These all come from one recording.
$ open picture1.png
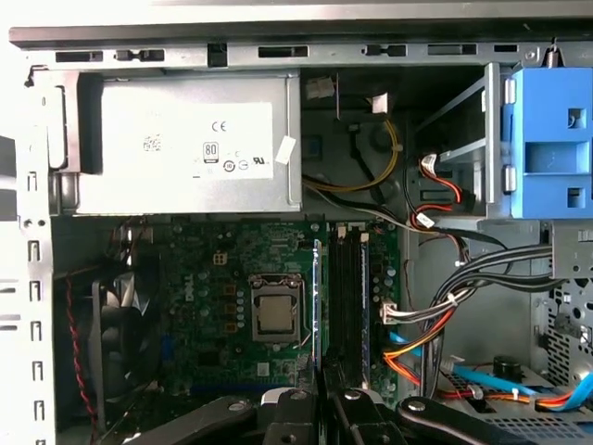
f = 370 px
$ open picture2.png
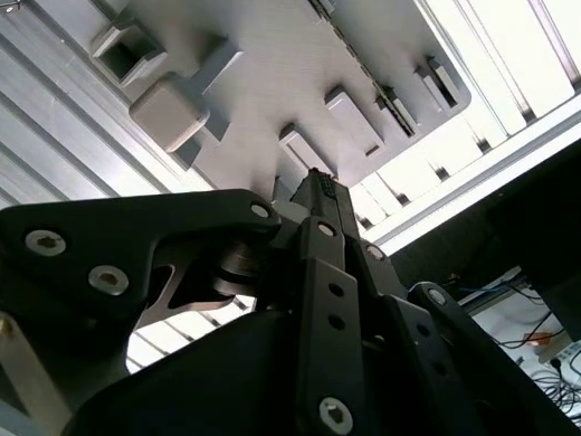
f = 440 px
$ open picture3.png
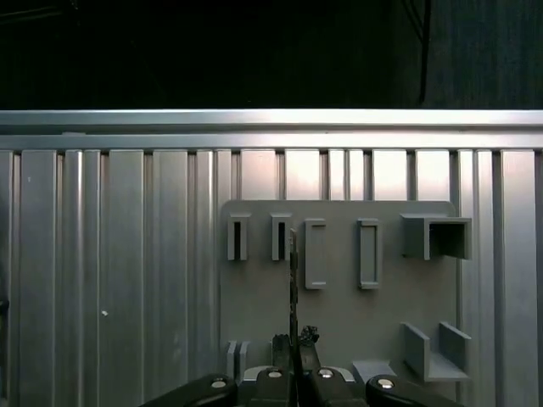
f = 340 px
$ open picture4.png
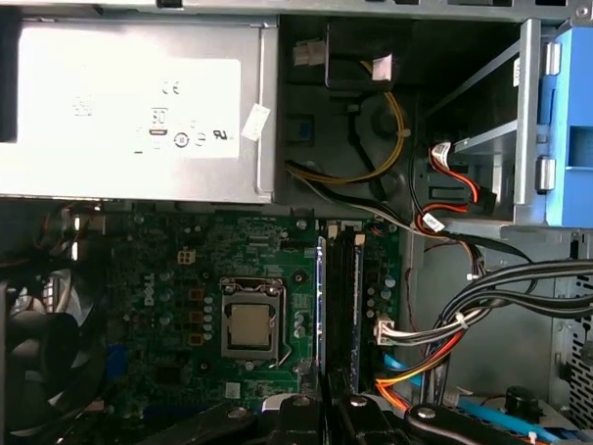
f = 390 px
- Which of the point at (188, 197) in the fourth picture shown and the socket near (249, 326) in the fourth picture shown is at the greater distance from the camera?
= socket near (249, 326) in the fourth picture shown
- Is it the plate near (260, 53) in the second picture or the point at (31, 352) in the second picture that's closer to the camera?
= point at (31, 352) in the second picture
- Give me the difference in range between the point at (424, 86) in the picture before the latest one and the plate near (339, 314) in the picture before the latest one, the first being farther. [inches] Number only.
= 31.4
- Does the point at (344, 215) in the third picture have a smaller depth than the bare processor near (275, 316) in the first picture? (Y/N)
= Y
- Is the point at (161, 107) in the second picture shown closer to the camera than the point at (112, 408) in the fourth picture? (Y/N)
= Y
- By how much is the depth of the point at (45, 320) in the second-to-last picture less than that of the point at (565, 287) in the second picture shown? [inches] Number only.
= 29.0
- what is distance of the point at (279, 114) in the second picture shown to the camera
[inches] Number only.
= 13.8
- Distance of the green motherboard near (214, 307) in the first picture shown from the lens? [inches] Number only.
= 14.0
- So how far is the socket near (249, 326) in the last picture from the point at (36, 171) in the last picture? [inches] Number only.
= 7.5
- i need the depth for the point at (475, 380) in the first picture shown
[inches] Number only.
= 12.4
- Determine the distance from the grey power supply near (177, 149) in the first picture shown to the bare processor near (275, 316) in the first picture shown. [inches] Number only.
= 7.8
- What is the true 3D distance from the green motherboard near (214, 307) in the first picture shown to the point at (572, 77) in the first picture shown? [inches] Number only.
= 12.6
